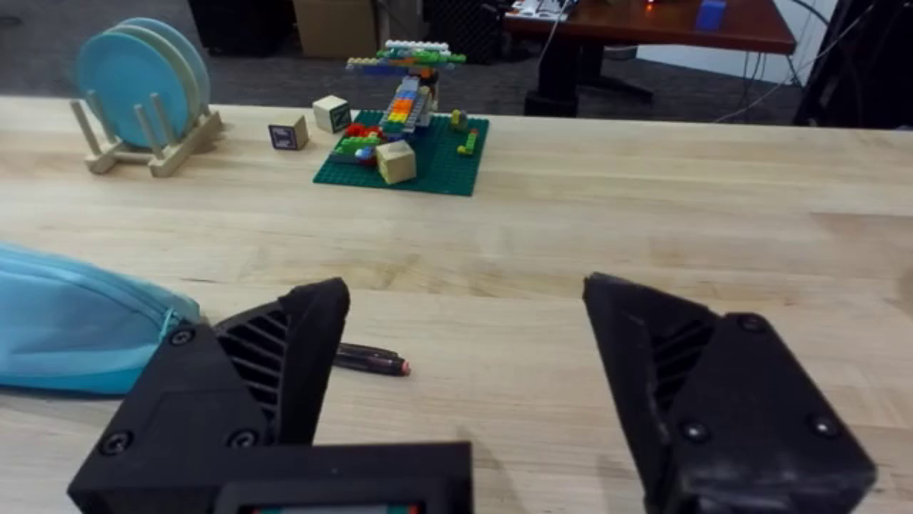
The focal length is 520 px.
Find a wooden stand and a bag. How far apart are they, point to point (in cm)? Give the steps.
Wooden stand: at (116, 152), depth ~ 54.4 cm
Bag: at (87, 319), depth ~ 31.0 cm
Gap in the image plane ~ 20.0 cm
Depth gap = 54.4 - 31.0 = 23.4 cm
Distance = sqrt(gap in the image plane**2 + depth gap**2) = sqrt(20.0**2 + 23.4**2) = 30.8 cm
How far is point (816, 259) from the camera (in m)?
0.44
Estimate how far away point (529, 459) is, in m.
0.30
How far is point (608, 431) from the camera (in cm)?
31.4
